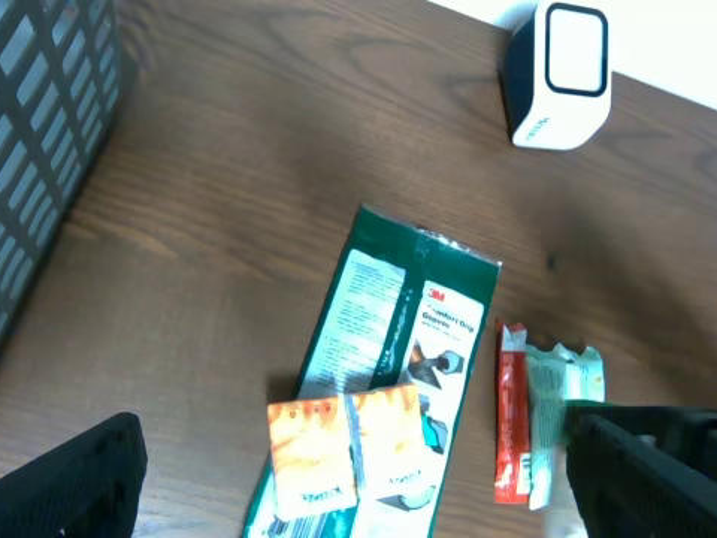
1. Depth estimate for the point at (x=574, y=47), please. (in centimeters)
Somewhere near 46 cm.
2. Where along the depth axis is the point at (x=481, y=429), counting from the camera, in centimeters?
Maybe 41 cm.
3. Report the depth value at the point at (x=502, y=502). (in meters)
The point at (x=502, y=502) sits about 0.40 m away.
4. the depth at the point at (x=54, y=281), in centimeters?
Somewhere near 35 cm.
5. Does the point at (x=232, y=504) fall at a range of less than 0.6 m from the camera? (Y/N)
Y
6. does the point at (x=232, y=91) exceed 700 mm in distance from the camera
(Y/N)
N
